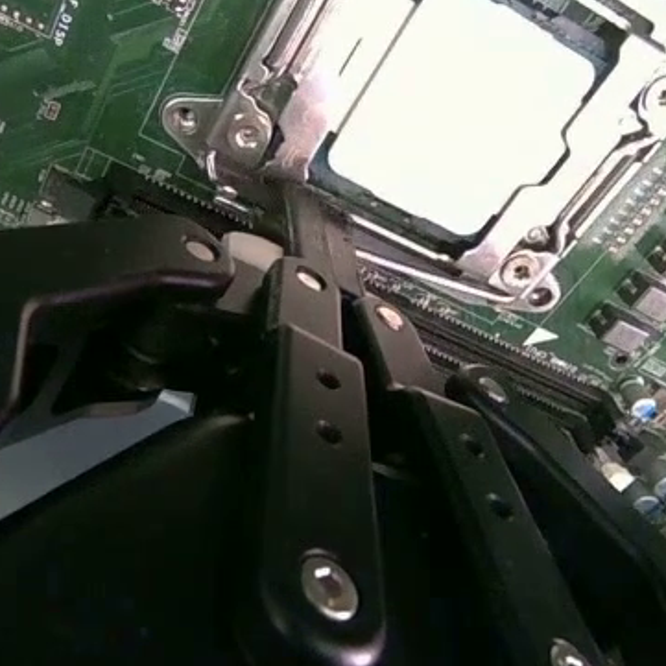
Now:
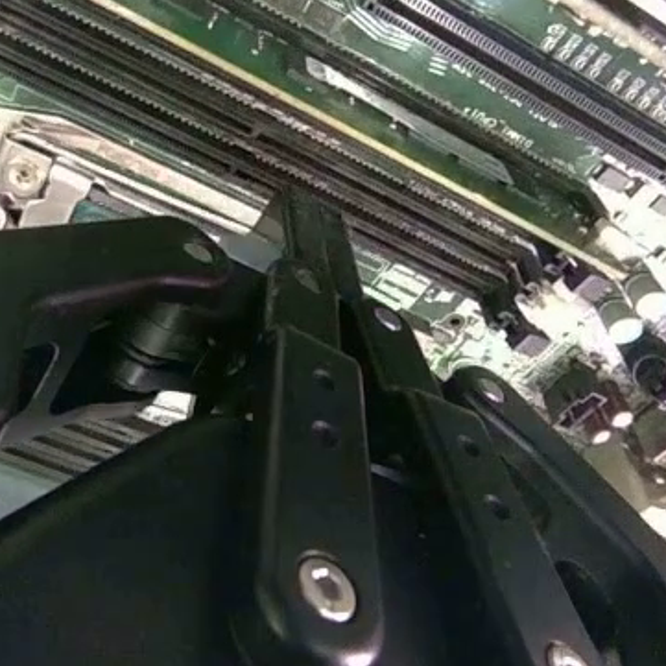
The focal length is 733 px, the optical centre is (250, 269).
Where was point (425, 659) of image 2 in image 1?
on the gripper
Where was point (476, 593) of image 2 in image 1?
on the gripper
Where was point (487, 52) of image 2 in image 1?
out of view
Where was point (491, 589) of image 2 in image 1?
on the gripper
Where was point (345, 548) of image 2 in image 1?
on the gripper
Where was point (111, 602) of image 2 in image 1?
on the gripper
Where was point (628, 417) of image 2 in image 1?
out of view
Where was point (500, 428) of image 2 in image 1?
on the gripper
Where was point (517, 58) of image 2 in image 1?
out of view
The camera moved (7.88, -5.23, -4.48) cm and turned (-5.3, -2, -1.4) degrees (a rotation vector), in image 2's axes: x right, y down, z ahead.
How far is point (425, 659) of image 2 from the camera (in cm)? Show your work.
In image 1: it moves with the camera, so can't triangulate
Depth by eye ≈ 6.9 cm
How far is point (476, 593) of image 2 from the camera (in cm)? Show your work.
In image 1: it moves with the camera, so can't triangulate
Depth by eye ≈ 7.2 cm
